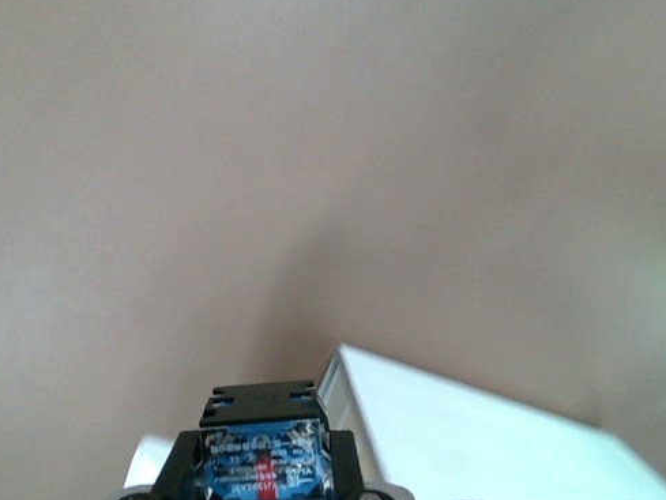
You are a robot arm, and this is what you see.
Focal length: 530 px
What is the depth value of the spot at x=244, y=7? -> 0.45 meters
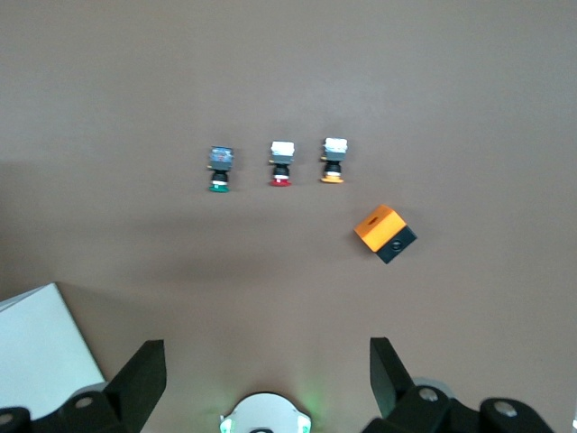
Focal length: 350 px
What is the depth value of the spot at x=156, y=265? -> 0.67 meters
